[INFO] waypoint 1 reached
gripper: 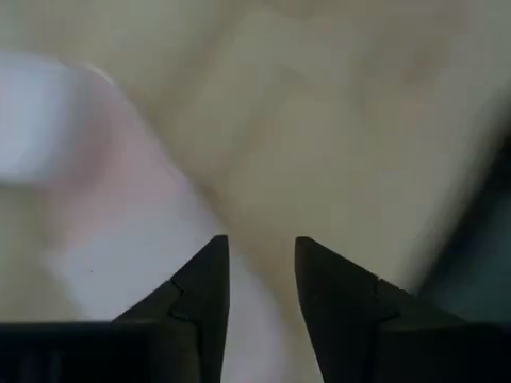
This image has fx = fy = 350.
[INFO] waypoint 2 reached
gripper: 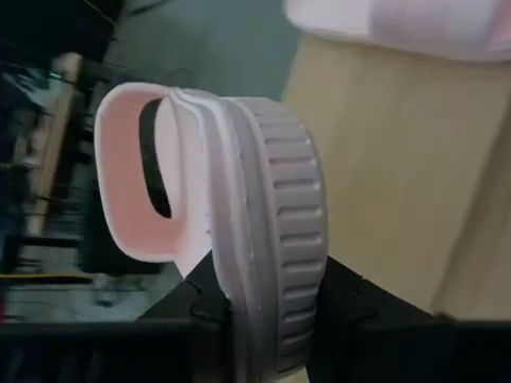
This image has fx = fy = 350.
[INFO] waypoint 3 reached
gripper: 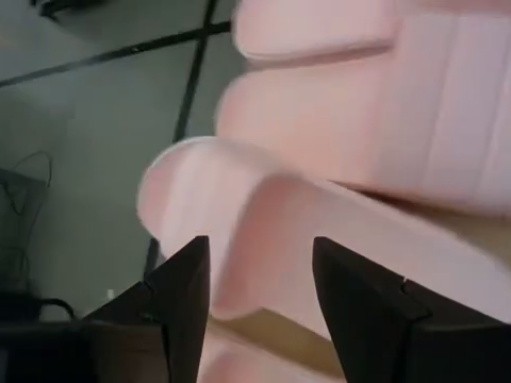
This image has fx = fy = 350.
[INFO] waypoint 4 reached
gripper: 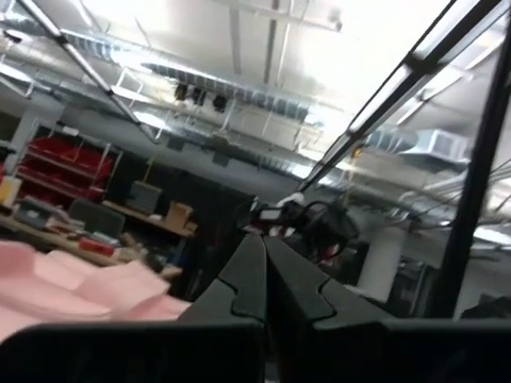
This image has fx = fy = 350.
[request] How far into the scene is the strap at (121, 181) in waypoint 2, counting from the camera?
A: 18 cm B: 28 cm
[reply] A
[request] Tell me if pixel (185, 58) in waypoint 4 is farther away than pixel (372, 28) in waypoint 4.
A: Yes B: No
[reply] A
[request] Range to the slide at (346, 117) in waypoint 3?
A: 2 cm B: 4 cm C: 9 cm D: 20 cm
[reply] D
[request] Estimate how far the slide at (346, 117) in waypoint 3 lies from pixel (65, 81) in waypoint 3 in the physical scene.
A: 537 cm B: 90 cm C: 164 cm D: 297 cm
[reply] D
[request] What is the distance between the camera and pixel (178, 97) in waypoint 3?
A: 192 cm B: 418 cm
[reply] A
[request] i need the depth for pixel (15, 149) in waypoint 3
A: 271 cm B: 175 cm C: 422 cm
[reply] A
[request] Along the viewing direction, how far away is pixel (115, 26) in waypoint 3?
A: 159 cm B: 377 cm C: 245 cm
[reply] C
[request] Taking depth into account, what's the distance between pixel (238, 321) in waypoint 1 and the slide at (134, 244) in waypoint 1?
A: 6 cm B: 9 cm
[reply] B
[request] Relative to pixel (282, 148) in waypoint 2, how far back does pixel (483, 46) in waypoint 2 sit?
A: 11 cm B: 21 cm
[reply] A
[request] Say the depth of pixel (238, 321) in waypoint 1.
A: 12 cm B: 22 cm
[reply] B
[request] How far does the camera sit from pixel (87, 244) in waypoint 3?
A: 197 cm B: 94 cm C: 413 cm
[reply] A
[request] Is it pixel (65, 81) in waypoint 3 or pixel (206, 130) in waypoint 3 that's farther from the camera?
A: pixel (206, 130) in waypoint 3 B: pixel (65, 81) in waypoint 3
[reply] B
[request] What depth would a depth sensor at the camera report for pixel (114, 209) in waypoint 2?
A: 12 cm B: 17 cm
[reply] B
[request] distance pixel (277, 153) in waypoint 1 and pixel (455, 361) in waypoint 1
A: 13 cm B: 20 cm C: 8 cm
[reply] B
